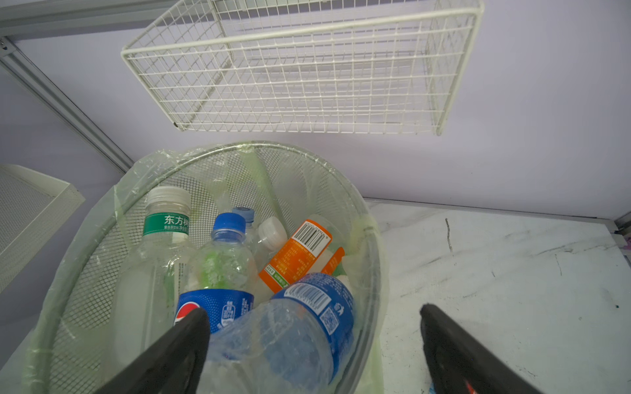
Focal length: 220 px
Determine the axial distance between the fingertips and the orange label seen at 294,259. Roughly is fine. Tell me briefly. Approx. 9 cm.
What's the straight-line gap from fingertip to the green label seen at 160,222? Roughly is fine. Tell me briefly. Roughly 19 cm.
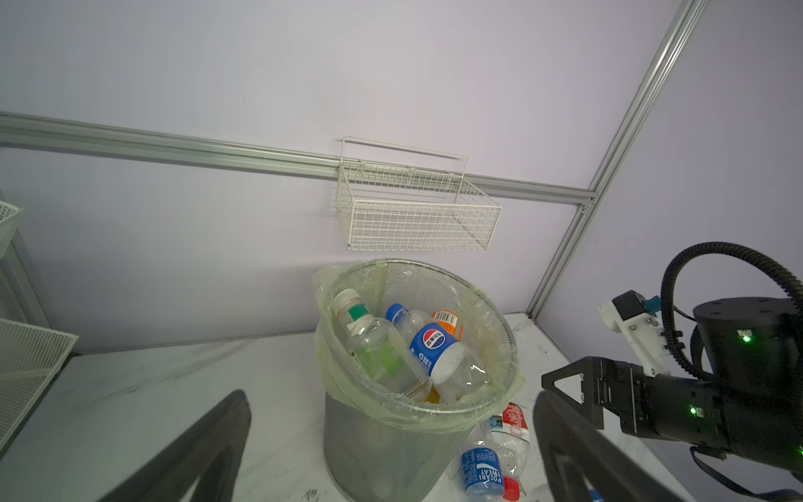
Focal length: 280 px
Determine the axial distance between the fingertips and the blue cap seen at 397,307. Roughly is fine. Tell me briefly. Approx. 27 cm.
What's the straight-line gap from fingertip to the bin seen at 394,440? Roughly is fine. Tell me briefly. Roughly 29 cm.
